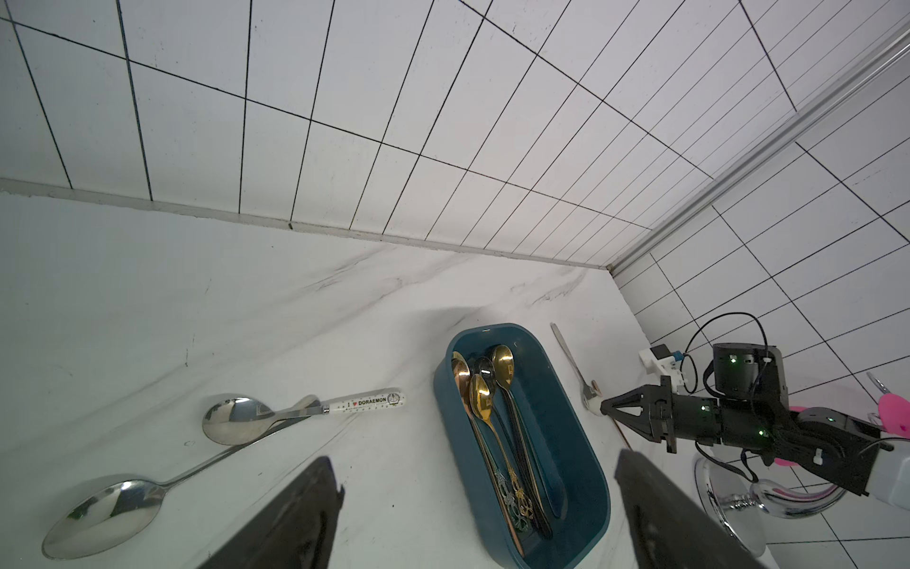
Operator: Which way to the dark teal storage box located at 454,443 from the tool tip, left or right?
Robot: Left
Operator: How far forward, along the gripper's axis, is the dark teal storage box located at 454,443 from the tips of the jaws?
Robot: 7.4 in
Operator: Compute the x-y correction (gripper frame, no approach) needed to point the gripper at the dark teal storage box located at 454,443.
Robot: Left by 0.7 in, down by 8.9 in
